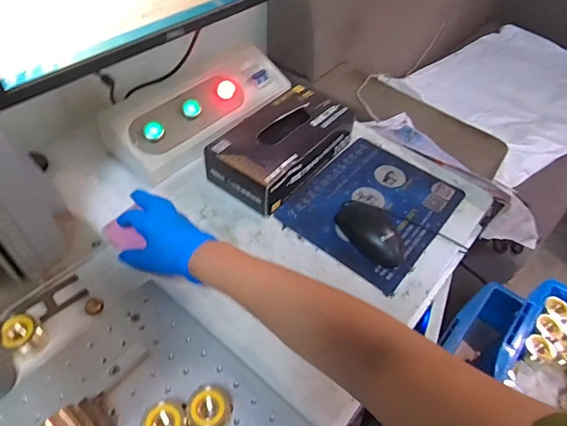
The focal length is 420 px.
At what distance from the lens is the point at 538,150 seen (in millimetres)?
1155

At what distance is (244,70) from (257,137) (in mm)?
193

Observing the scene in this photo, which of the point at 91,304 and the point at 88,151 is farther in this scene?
the point at 88,151

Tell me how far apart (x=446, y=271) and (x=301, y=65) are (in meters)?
0.71

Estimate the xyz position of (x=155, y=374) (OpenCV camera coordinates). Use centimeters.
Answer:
(-13.6, 17.2, 44.3)

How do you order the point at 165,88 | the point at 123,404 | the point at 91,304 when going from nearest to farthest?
1. the point at 123,404
2. the point at 91,304
3. the point at 165,88

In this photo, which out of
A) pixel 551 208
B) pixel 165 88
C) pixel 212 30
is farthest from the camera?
pixel 551 208

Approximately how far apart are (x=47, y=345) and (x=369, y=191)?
1.533ft

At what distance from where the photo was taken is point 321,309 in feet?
1.25

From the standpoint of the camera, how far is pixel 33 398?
1.380 feet

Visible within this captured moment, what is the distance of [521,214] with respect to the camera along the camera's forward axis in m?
0.71

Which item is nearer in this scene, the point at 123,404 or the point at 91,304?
the point at 123,404

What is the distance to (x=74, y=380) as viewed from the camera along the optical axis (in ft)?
1.43

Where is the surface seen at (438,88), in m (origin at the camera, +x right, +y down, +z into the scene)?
(0.546, -0.436, 1.464)

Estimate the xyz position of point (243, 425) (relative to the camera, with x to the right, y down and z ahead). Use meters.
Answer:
(-0.040, 0.212, 0.414)

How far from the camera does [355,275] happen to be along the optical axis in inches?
21.26

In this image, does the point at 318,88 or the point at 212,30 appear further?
the point at 318,88

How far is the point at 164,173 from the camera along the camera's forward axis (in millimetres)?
607

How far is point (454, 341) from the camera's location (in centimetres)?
79.1

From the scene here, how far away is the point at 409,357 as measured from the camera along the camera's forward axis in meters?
0.33

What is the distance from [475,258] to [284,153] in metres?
0.64

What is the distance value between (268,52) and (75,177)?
668 millimetres

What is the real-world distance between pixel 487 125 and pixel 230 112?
0.92 metres
